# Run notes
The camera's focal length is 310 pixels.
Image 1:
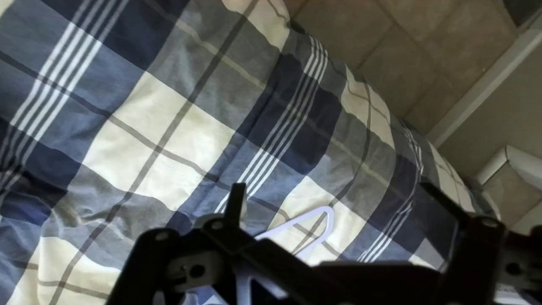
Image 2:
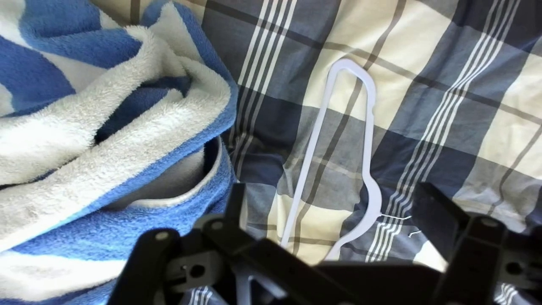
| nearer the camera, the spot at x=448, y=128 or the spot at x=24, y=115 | The spot at x=24, y=115. |
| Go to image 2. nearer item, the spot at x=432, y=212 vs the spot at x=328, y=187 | The spot at x=432, y=212. |
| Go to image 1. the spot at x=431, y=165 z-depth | 0.65 m. |
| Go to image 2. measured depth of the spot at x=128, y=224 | 0.26 m. |
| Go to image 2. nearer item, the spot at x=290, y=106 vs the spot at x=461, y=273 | The spot at x=461, y=273. |
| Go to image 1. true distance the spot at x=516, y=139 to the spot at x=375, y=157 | 0.76 m. |
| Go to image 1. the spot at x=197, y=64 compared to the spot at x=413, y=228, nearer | The spot at x=197, y=64. |
